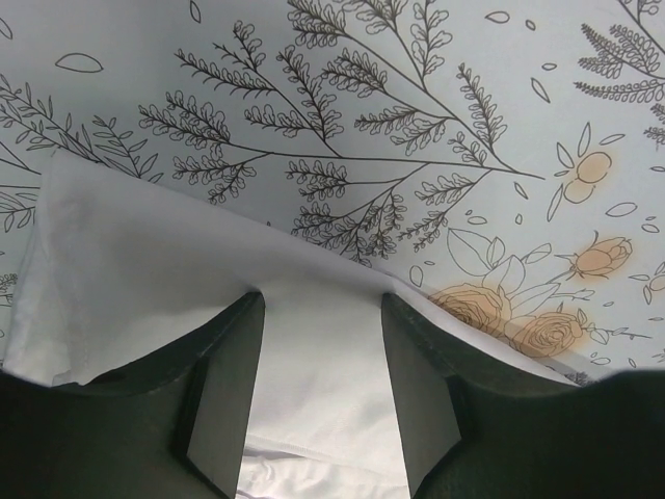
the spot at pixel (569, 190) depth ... 0.130 m
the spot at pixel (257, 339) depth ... 0.140 m
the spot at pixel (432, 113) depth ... 0.115 m
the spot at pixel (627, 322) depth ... 0.164 m
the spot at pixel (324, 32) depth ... 0.102 m
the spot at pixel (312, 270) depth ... 0.142 m
